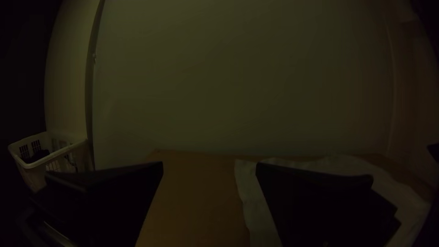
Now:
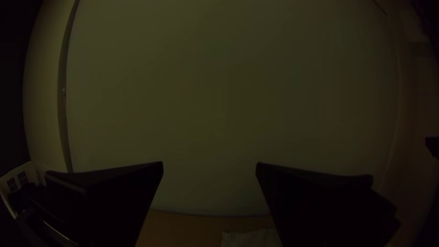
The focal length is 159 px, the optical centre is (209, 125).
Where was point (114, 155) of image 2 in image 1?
[136, 94]
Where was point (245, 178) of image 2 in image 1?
[252, 109]
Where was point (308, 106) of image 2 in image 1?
[299, 53]
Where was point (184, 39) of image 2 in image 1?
[199, 5]
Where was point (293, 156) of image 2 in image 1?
[292, 93]
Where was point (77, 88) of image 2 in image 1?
[108, 45]
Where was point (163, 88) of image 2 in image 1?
[184, 36]
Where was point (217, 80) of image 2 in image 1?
[225, 30]
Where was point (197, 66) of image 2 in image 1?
[210, 22]
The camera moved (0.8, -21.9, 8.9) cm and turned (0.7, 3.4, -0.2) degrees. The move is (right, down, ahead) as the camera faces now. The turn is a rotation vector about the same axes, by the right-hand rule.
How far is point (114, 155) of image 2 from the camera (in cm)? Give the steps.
In image 1: (136, 94)
Lens distortion: too large to triangulate
Estimated depth ≈ 46.4 cm
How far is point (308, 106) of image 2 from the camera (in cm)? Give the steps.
In image 1: (299, 53)
Lens distortion: too large to triangulate
Estimated depth ≈ 43.9 cm
